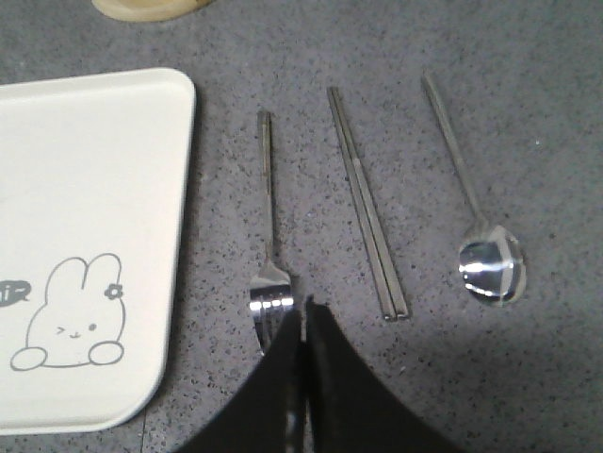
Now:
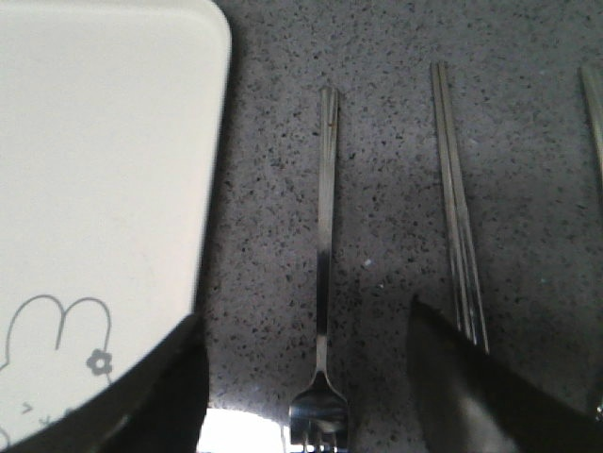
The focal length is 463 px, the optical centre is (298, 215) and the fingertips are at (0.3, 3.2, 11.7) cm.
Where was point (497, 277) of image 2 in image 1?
[385, 197]
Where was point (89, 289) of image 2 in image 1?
[105, 248]
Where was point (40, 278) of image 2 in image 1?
[69, 248]
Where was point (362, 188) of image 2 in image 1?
[290, 162]
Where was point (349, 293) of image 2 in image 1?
[287, 223]
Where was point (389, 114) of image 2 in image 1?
[304, 119]
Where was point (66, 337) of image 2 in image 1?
[89, 280]
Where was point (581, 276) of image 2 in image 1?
[440, 187]
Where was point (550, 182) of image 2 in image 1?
[412, 139]
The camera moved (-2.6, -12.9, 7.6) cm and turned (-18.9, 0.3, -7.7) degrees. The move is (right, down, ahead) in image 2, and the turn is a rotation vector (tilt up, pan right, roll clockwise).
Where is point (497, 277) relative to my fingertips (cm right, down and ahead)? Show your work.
Match in image 1: (385, 197)
Lens distortion: small
Without the rotation = (385, 197) rotated by (18.9, -0.3, 7.7) degrees = (401, 50)
Shift in y = 50 - 277 = -227 px
Pixels from centre = 50 - 215 = -165 px
Depth = (focal length × move down - pixels from centre × move ahead) / shift = (463 × (-12.9) - (-165) × 7.6) / (-227) = (-5972.7 - (-1254)) / (-227) = -4718.7 / (-227) = 20.8 cm
Right of the camera = (x - centre x) × depth / focal length = (497 - 298) × 20.8 / 463 = 8.9 cm
Down from the camera = (y - centre y) × depth / focal length = (277 - 215) × 20.8 / 463 = 2.8 cm
Offset = (right, down, depth) - fingertips = (8.9, 2.8, 20.8) - (0.3, 3.2, 11.7) = (8.6, -0.4, 9.1) cm
Is that point where the fingertips would close? no
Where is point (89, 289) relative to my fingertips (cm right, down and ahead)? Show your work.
Match in image 1: (105, 248)
Lens distortion: small
Without the rotation = (105, 248) rotated by (18.9, -0.3, 7.7) degrees = (102, 65)
Shift in y = 65 - 289 = -224 px
Pixels from centre = 65 - 215 = -150 px
Depth = (focal length × move down - pixels from centre × move ahead) / shift = (463 × (-12.9) - (-150) × 7.6) / (-224) = (-5972.7 - (-1140)) / (-224) = -4832.7 / (-224) = 21.6 cm
Right of the camera ≈ -9.6 cm
Down from the camera ≈ 3.4 cm
Offset = (right, down, depth) - fingertips = (-9.6, 3.4, 21.6) - (0.3, 3.2, 11.7) = (-9.9, 0.2, 9.9) cm
Is that point where the fingertips would close? no
